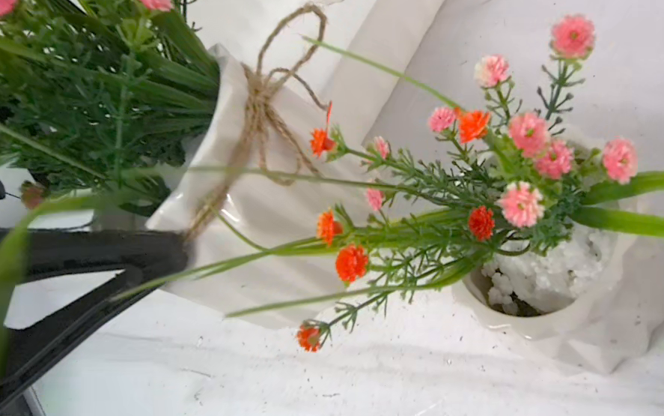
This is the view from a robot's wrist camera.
<question>Say how far the point at (102, 97) is from the point at (463, 129). Give it in millimeters. Just the number.</question>
<answer>115</answer>
<question>What's the range from the camera to the point at (299, 414)? Give it in millimeters. Just the number.</question>
<answer>332</answer>
<question>Please verify whether the lens is less than 90 mm from the point at (584, 363). Answer yes or no.</question>
<answer>No</answer>
